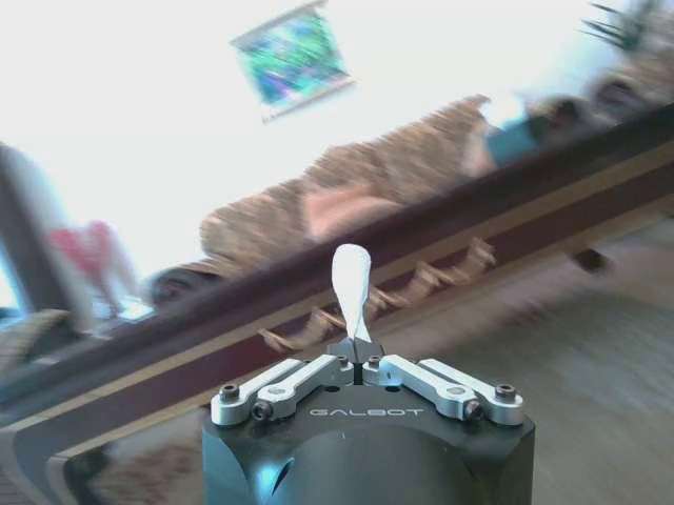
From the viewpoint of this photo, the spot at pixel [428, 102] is 2.53m away.
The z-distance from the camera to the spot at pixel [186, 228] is 2.66m.
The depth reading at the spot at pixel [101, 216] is 2.65m.
